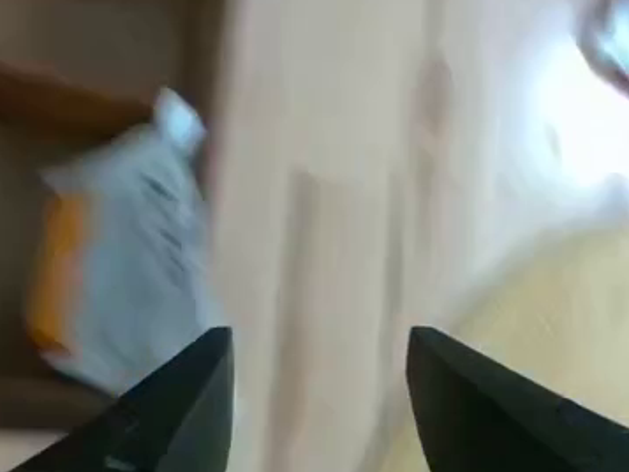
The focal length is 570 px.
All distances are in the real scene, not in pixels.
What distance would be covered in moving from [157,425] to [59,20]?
160mm

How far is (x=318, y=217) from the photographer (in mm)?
215

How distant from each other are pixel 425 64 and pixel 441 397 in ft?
0.613

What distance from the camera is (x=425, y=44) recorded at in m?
0.249

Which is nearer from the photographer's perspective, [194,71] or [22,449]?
[22,449]

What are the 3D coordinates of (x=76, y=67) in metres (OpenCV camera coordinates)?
(-0.076, -0.054, 0.181)

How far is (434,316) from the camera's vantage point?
0.754 feet

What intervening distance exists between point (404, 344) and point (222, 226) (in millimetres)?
83

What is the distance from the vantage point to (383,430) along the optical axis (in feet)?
0.695

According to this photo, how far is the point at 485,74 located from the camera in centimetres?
26.1

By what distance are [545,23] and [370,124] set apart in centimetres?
11.5

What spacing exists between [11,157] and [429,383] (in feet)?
0.476

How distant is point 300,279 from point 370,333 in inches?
1.37

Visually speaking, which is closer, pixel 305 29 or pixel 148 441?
pixel 148 441

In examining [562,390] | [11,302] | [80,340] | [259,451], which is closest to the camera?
[80,340]

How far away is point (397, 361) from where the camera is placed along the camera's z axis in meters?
0.219

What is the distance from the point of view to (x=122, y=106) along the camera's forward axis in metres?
0.154

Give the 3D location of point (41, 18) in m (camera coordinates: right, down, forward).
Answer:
(-0.087, -0.069, 0.178)

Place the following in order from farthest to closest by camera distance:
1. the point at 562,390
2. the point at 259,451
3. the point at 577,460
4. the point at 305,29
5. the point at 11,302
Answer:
the point at 562,390, the point at 305,29, the point at 259,451, the point at 11,302, the point at 577,460

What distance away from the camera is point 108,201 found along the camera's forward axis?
147mm

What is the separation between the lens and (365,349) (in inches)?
8.45

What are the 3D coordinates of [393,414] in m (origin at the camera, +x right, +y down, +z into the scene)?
(0.029, 0.067, 0.215)
